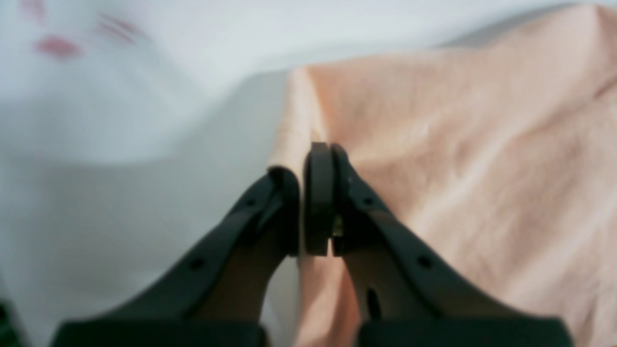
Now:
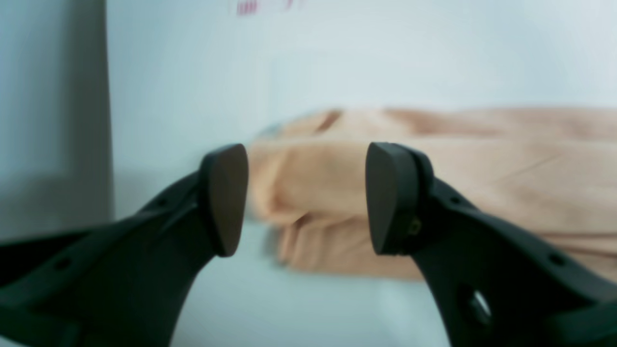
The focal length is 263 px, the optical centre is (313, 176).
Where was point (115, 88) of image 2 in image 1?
out of view
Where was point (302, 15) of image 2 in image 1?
[163, 48]
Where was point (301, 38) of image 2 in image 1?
[166, 91]
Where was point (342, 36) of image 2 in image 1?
[232, 83]
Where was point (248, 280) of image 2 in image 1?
out of view
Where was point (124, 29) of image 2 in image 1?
out of view
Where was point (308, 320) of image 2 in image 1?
out of view
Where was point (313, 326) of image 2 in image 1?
out of view
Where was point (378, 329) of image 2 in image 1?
out of view
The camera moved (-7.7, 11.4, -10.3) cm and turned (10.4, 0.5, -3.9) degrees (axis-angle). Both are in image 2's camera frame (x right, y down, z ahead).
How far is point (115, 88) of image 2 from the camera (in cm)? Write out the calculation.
In image 1: out of view, so can't triangulate
Estimated depth ≈ 28.5 cm
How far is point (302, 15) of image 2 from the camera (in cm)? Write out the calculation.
In image 1: (163, 48)
Lens distortion: small
With the camera's turn undone = (163, 48) rotated by (-10.4, -0.5, 3.9) degrees = (177, 93)
Parallax in x = 177 - 302 = -125 px
Pixels from centre = 177 - 313 = -136 px
Depth = (focal length * move right - pixels from centre * move ahead) / parallax = (263 * (-7.7) - (-136) * (-10.3)) / (-125) = (-2025.1 - 1400.8) / (-125) = -3425.9 / (-125) = 27.4 cm
